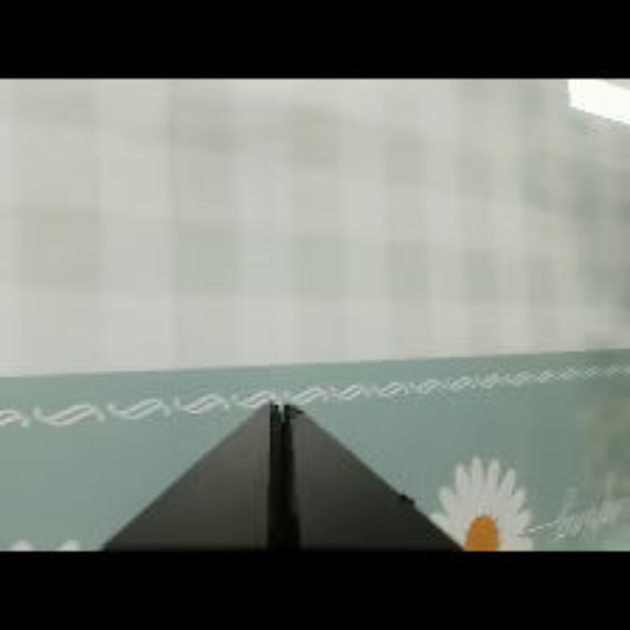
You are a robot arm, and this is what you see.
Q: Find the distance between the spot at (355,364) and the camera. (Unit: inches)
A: About 16.4 in.
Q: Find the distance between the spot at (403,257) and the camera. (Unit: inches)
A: About 17.7 in.
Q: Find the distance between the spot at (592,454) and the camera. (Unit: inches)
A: About 21.8 in.
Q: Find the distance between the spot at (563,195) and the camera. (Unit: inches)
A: About 22.3 in.
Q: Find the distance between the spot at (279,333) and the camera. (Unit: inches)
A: About 15.2 in.
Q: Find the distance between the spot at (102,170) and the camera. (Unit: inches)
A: About 13.1 in.
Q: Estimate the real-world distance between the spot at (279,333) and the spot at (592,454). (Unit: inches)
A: About 12.6 in.
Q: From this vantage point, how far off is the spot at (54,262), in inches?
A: About 12.4 in.
